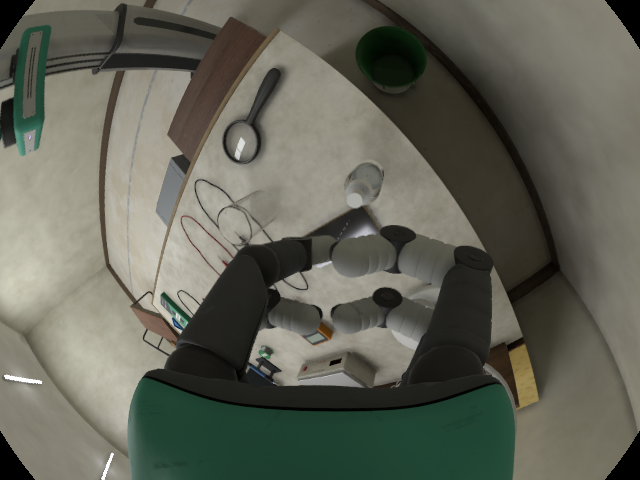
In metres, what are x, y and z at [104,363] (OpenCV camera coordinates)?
(-3.779, 2.165, 2.181)

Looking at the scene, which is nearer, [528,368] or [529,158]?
[528,368]

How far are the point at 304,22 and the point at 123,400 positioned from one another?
5230 mm

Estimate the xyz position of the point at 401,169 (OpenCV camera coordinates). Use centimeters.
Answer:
(12.3, -10.6, 31.2)

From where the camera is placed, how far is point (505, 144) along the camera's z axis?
70.1 centimetres

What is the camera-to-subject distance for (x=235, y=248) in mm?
502

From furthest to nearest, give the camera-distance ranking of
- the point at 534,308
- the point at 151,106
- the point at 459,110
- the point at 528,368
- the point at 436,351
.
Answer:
1. the point at 151,106
2. the point at 534,308
3. the point at 459,110
4. the point at 528,368
5. the point at 436,351

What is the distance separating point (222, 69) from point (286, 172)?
0.368 metres

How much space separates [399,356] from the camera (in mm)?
509

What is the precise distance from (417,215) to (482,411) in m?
0.348

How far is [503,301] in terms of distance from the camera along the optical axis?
13.62 inches

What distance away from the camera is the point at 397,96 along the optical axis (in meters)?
0.806

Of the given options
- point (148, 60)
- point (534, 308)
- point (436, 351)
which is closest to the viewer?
point (436, 351)

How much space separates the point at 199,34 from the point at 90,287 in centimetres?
479.0

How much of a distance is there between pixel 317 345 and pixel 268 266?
0.581 m

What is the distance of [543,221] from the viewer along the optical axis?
0.735 metres

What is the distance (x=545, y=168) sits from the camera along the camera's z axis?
0.487 meters

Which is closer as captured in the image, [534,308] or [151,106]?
[534,308]

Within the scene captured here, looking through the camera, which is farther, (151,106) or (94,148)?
(94,148)

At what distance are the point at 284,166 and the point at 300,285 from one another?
25.8 centimetres

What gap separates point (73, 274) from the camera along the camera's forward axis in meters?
2.144

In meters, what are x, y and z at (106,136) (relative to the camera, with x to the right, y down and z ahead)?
(-2.346, -1.137, 1.472)

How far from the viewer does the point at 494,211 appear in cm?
87.9
